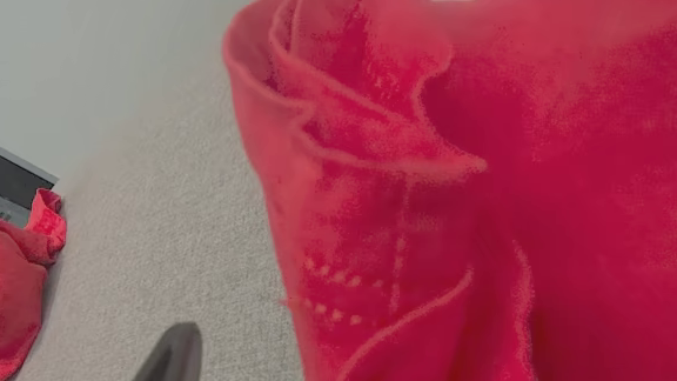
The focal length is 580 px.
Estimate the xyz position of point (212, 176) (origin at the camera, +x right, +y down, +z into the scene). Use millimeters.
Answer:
(-61, -6, 278)

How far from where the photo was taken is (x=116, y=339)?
0.267 meters

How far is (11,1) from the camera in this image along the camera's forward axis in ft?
2.441

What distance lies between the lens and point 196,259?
0.250 metres

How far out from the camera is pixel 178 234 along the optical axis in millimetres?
274

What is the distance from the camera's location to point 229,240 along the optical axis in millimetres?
237

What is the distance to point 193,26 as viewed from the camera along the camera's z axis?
2.493ft

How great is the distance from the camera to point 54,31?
0.779 metres

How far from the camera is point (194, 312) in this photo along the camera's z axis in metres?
0.230

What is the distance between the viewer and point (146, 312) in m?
0.258
